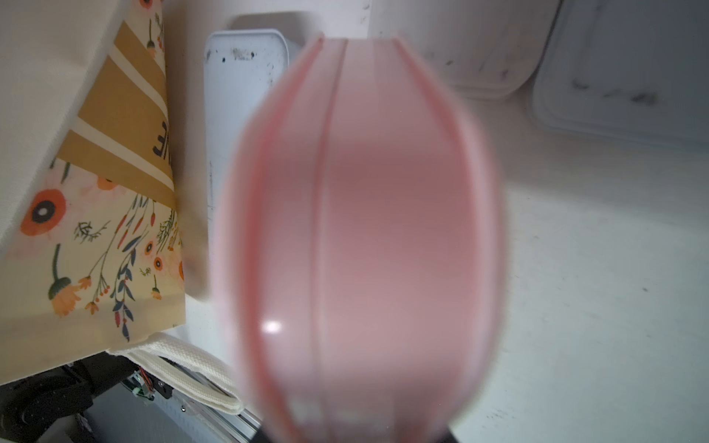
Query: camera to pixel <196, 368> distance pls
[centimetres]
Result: 23.1 centimeters
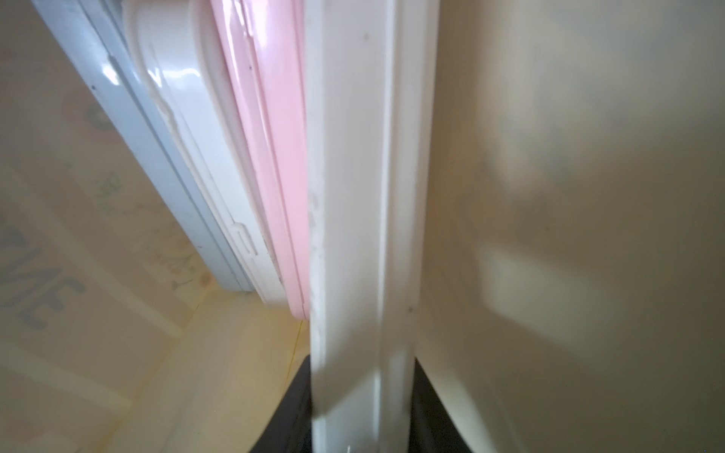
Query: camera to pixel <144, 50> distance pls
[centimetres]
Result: 9.0 centimeters
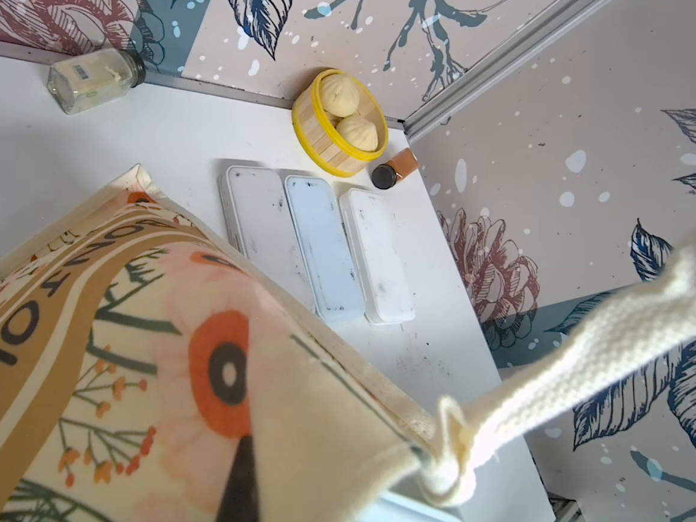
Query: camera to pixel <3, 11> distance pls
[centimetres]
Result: 36.0 centimeters
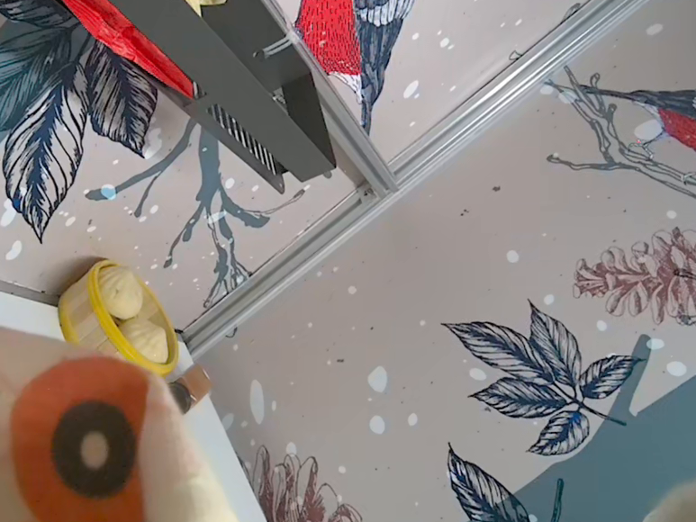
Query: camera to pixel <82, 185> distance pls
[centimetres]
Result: 65.9 centimeters
